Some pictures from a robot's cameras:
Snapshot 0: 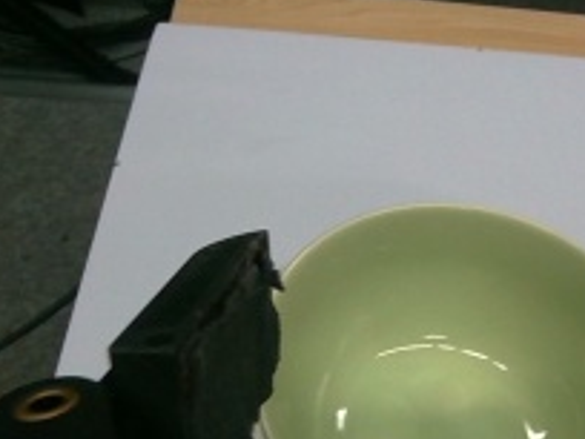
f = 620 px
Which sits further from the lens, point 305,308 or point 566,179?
Comparing point 566,179 with point 305,308, the object at greater depth is point 566,179.
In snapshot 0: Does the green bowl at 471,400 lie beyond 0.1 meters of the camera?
yes
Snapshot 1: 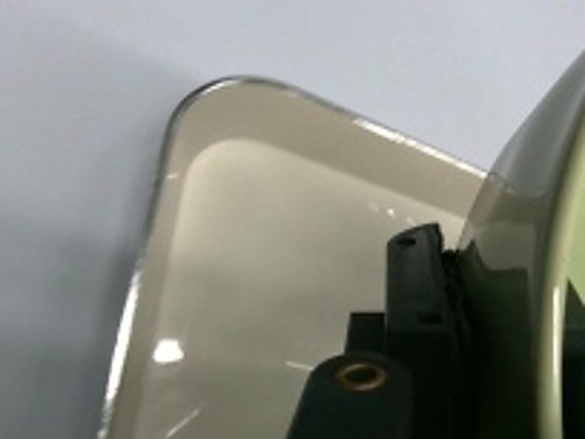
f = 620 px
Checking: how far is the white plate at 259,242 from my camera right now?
The z-distance from the camera to the white plate at 259,242 is 0.171 meters.
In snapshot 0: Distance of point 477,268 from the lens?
The depth of point 477,268 is 0.210 meters.
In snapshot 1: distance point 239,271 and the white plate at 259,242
As the crow flies, point 239,271 to the white plate at 259,242 is 0.011 meters.
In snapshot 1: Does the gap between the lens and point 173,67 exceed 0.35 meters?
no
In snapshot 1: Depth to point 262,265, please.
Seen from the camera, point 262,265 lies at a depth of 0.168 meters.
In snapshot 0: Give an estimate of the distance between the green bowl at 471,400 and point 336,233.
From the green bowl at 471,400 to point 336,233 it is 0.083 meters.
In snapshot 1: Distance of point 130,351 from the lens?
Measured from the camera, point 130,351 is 0.136 meters away.
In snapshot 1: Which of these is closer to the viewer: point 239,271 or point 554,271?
When point 239,271 and point 554,271 are compared by distance to the camera, the closer is point 554,271.
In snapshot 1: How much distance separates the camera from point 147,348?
The distance between the camera and point 147,348 comes out to 0.143 meters.
